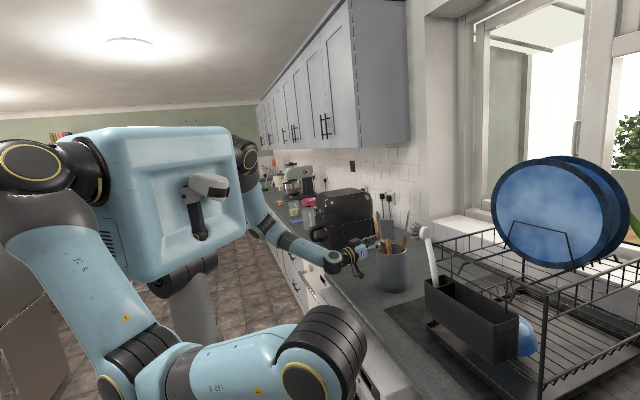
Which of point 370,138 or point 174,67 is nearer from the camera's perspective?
point 370,138

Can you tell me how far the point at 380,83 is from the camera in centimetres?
145.7

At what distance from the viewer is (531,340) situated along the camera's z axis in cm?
67.6

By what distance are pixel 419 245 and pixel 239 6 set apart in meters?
1.865

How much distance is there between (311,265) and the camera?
168.1 cm

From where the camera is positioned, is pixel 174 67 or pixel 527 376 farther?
pixel 174 67

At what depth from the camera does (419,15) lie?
1362 millimetres

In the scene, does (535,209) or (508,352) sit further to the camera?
(535,209)

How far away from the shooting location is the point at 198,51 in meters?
2.560

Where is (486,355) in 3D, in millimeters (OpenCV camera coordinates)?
(342, 319, 577)

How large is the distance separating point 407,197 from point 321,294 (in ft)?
2.640

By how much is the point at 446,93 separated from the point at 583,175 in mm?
996

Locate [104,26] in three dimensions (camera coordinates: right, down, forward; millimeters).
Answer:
(-1459, -1175, 1905)

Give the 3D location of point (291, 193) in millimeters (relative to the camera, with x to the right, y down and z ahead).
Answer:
(-303, -69, 2991)

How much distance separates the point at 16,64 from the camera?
7.905ft

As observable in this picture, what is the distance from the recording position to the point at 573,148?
1.042 metres

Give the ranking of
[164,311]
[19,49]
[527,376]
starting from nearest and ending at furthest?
[527,376]
[19,49]
[164,311]

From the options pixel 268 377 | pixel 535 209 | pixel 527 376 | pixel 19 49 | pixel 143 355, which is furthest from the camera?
pixel 19 49

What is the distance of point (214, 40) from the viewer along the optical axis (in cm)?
234.6

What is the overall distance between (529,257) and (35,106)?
19.423 ft

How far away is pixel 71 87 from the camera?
10.783 feet

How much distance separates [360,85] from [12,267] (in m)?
2.340

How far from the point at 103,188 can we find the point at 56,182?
0.074m
